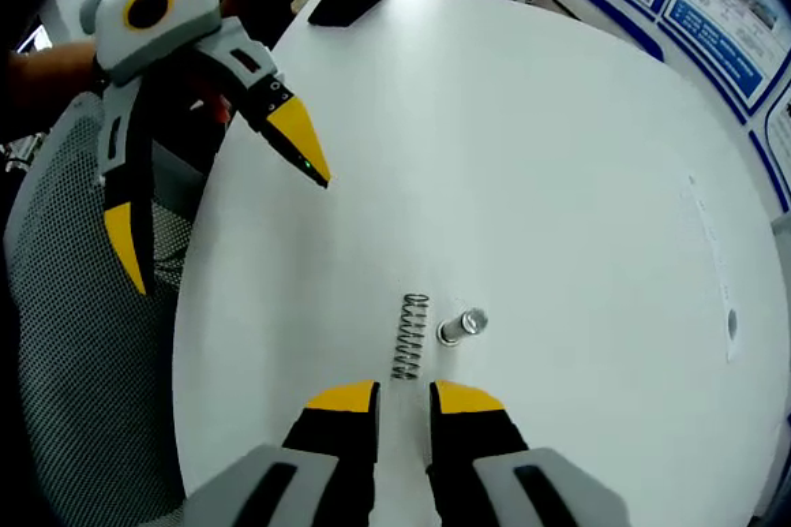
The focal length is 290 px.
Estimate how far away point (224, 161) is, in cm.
21.7
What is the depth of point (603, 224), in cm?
20.7
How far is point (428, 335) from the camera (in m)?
0.169
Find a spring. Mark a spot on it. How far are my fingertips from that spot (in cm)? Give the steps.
Where the fingertips would meet: at (414, 378), depth ≈ 12.5 cm
Spring: at (415, 309), depth ≈ 17.5 cm
Ahead = object depth − fingertip depth = 17.5 − 12.5 = 5.0 cm
Right of the fingertips ≈ 0.1 cm
Down from the fingertips ≈ -2.3 cm
Total distance = √(ahead² + right² + down²) = √(5.0² + 0.1² + (-2.3)²) = 5.5 cm
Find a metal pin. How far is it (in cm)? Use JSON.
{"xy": [472, 320], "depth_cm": 11.4}
